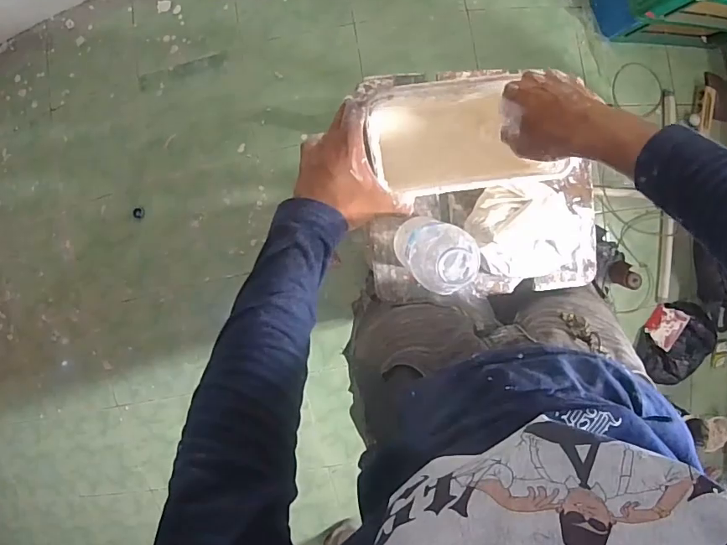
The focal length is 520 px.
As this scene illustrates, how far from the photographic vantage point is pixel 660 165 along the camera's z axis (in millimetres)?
321

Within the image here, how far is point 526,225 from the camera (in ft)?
1.929

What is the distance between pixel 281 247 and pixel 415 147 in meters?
0.276

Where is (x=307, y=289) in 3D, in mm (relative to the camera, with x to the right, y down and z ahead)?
(-47, 14, 435)

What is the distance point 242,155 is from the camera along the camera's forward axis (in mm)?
1298

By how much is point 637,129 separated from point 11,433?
182.2 cm

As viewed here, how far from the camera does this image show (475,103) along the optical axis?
58.6 cm

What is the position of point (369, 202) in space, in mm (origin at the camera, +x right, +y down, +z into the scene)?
(5, -64, 473)

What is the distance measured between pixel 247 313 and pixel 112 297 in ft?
3.672

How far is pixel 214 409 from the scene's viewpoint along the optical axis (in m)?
0.362

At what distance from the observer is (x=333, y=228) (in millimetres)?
462

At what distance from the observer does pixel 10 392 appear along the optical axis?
1343mm

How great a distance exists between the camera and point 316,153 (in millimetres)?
485

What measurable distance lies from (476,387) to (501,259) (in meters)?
0.248

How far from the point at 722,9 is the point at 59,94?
5.879ft

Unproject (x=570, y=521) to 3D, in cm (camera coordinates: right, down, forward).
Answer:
(10.2, 12.4, 22.1)

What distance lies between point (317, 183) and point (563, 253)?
343 millimetres

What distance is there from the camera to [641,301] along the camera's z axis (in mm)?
1347
